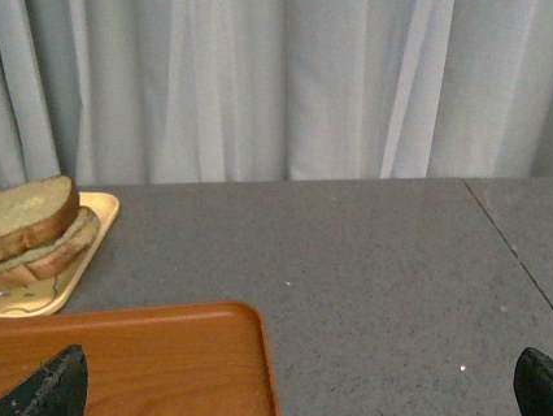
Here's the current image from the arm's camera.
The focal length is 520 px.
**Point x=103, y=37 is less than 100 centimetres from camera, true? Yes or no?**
Yes

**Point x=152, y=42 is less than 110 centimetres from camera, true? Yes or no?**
Yes

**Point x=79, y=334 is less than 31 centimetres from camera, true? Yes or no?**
No

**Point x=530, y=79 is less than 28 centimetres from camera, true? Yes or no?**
No

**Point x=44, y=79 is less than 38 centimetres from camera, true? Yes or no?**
No

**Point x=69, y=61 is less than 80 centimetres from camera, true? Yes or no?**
Yes

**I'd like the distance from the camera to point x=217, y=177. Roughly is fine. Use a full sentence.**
The z-distance from the camera to point x=217, y=177 is 69 centimetres.

